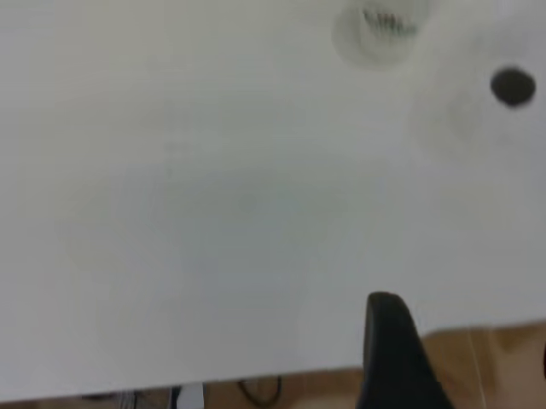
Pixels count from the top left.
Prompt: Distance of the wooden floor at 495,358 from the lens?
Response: Around 138.9 centimetres.

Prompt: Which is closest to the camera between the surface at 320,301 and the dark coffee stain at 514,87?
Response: The surface at 320,301 is closer.

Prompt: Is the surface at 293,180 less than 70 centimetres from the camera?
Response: Yes

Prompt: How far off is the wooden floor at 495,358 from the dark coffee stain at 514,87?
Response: Estimated: 101.5 centimetres.

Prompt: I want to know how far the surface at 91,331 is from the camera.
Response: It's about 48.5 centimetres away.

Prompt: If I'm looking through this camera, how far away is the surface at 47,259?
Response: About 50.9 centimetres from the camera.

